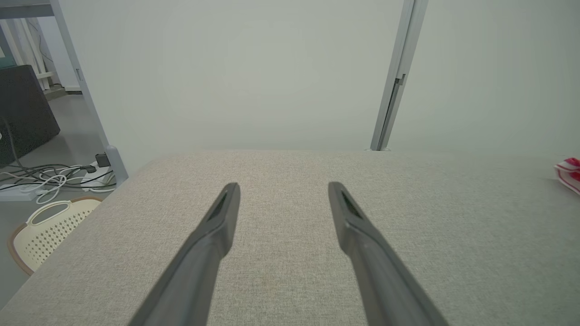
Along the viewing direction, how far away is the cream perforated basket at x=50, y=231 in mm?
634 mm
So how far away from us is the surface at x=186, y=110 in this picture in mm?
749 mm
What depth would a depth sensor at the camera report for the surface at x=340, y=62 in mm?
683 mm
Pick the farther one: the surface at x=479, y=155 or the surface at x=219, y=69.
the surface at x=219, y=69
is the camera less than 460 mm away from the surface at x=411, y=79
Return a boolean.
false
